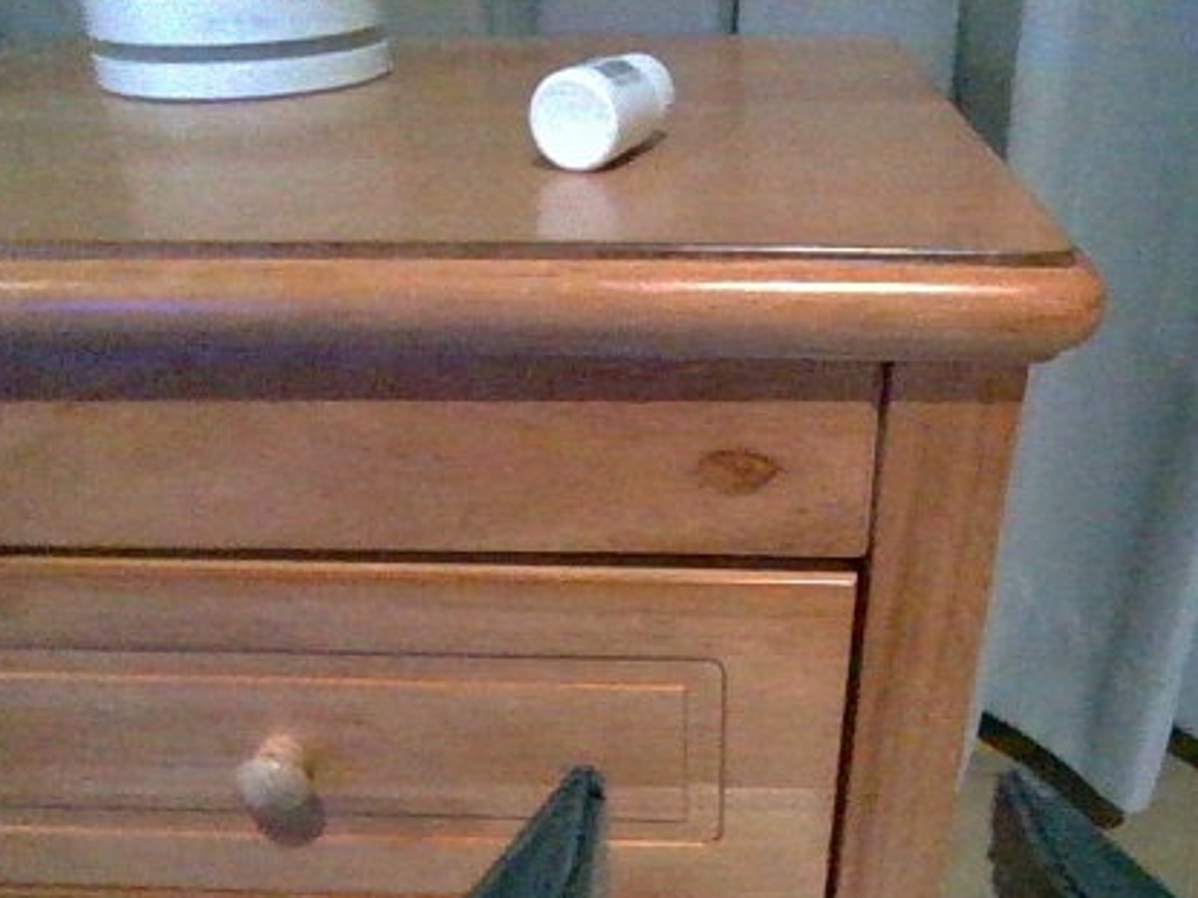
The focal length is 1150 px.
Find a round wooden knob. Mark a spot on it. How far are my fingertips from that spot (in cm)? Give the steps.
Where the fingertips would meet: pixel (789, 811), depth ≈ 10.0 cm
Round wooden knob: pixel (272, 783), depth ≈ 37.9 cm
Forward = object depth - fingertip depth = 37.9 - 10.0 = 27.9 cm
Right of the fingertips ≈ -14.9 cm
Down from the fingertips ≈ 5.4 cm
Distance = √(forward² + right² + down²) = √(27.9² + (-14.9)² + 5.4²) = 32.1 cm
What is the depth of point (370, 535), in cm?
34.0
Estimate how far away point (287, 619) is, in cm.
35.7
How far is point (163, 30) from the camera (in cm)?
46.8
